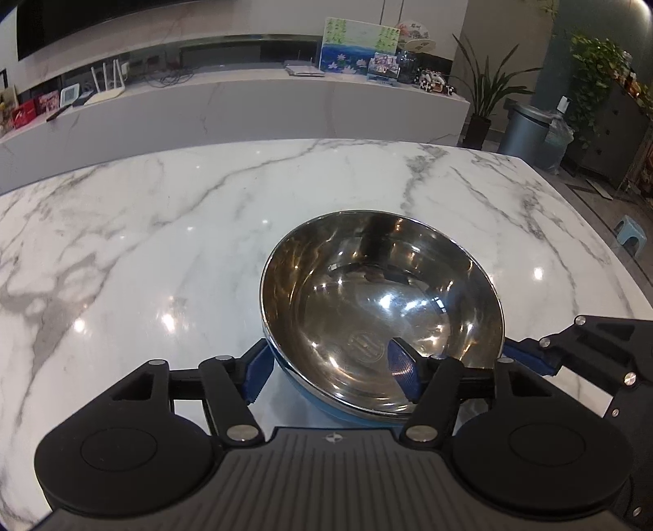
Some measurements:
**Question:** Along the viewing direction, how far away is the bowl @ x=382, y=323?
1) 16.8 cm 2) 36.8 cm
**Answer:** 1)

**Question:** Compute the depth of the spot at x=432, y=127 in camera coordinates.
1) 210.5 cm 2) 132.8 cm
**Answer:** 2)

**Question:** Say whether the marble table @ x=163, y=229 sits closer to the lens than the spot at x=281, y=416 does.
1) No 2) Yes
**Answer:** 1)

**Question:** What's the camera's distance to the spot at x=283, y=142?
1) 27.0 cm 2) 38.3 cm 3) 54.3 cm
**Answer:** 2)

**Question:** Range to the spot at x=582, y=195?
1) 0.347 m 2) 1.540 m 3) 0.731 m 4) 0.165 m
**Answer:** 2)

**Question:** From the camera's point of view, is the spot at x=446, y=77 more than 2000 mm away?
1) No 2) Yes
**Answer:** 1)

